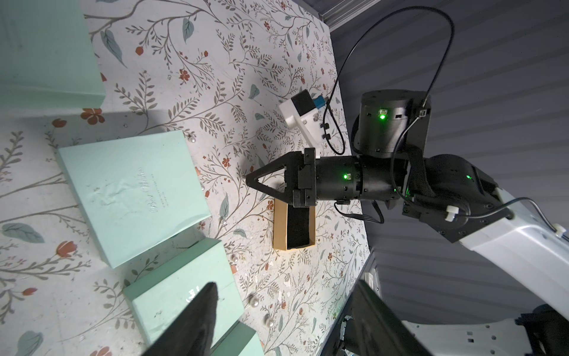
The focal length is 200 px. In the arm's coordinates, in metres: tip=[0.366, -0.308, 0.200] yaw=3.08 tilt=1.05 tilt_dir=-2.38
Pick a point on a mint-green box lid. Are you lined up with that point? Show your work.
Mint-green box lid: pixel (132, 198)
Spot straight below the gripper: (152, 256)
Error right in the image: about -0.033 m
Error up in the image: about 0.051 m
Image right, in the arm's axes = (cos(yaw), sin(yaw)) = (cos(3.08), sin(3.08)) = (-0.998, 0.062)
Image up, in the arm's axes = (-sin(yaw), cos(yaw)) = (-0.062, -0.998)
Move = error right * image right + error up * image up = -0.033 * (-0.998, 0.062) + 0.051 * (-0.062, -0.998) = (0.030, -0.053) m
Goal = tip + move = (0.366, -0.308) + (0.030, -0.053) = (0.396, -0.361) m
Length of the move = sqrt(0.030^2 + (-0.053)^2) = 0.061 m
Lined up (within 0.02 m)? 0.061 >= 0.02, so no
